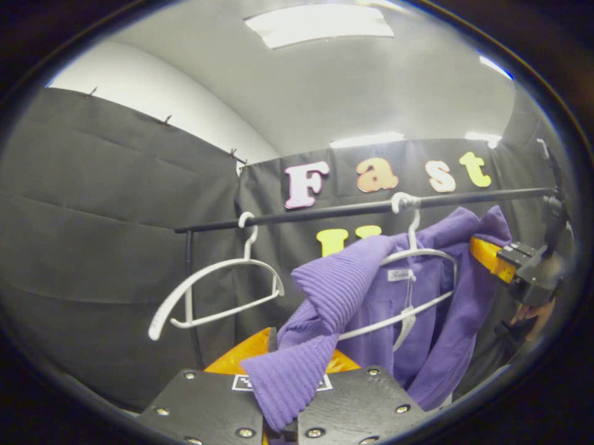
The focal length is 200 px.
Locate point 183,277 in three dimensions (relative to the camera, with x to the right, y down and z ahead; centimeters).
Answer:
(-60.1, 33.9, 89.6)

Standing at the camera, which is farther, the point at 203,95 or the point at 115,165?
the point at 203,95

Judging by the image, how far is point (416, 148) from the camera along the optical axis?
44.58 inches

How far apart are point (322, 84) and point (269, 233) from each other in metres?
2.263

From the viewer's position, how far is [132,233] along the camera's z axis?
68.7cm

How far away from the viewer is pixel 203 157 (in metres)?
1.298

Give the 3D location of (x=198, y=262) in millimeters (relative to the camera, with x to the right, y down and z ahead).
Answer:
(-561, 261, 1011)

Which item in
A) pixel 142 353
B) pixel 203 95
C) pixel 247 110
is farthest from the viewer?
pixel 247 110

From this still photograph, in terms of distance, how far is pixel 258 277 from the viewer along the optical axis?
1.175 meters

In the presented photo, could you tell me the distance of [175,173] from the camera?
1029 millimetres

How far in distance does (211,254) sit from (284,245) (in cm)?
45.6

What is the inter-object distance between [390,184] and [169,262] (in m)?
1.386

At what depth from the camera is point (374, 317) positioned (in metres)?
0.216

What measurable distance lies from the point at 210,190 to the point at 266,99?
6.658 feet

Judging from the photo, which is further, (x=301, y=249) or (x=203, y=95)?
(x=203, y=95)

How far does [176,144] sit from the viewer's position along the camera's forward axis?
1.061 m

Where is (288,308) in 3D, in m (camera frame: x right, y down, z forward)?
(-0.042, 0.572, 1.067)

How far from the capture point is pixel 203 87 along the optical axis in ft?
5.651

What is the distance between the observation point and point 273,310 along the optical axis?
3.557 ft

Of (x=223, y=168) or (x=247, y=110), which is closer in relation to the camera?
(x=223, y=168)

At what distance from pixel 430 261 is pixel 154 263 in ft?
3.444

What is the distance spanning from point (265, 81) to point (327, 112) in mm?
1066

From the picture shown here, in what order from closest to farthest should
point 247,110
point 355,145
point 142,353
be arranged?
point 142,353
point 355,145
point 247,110
